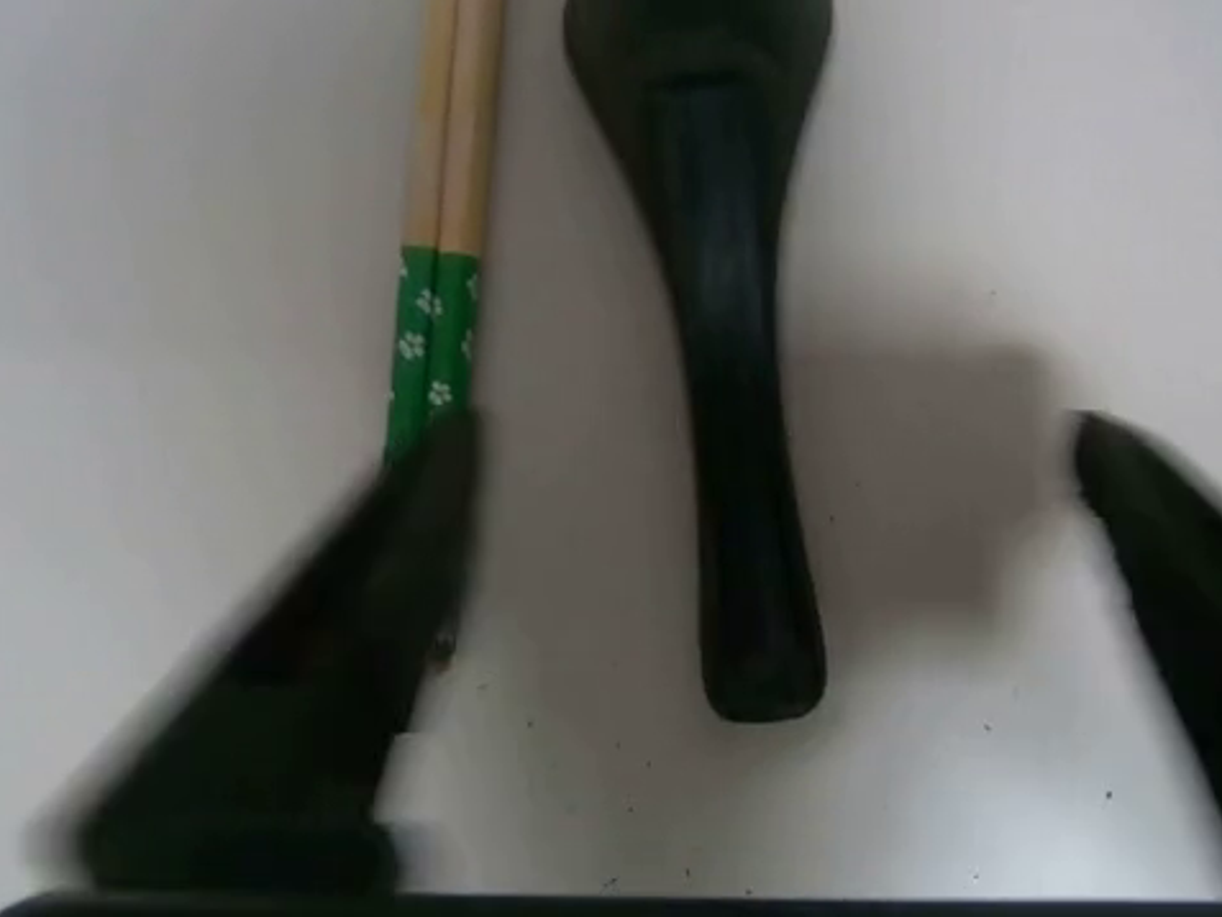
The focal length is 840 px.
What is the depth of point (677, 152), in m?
0.15
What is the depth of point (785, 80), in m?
0.15
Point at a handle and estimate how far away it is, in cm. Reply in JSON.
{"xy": [718, 236], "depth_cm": 14.8}
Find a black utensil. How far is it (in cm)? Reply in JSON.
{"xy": [698, 67], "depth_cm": 14.3}
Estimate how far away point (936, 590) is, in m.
0.16
